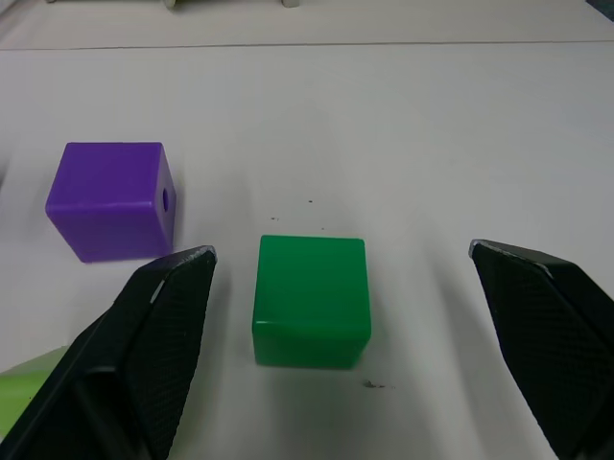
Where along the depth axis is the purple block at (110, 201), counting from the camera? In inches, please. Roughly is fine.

about 4in

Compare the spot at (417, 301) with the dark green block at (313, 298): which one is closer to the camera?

the dark green block at (313, 298)

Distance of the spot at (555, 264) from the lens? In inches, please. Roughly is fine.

about 3in

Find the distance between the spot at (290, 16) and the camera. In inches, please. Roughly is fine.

about 10in

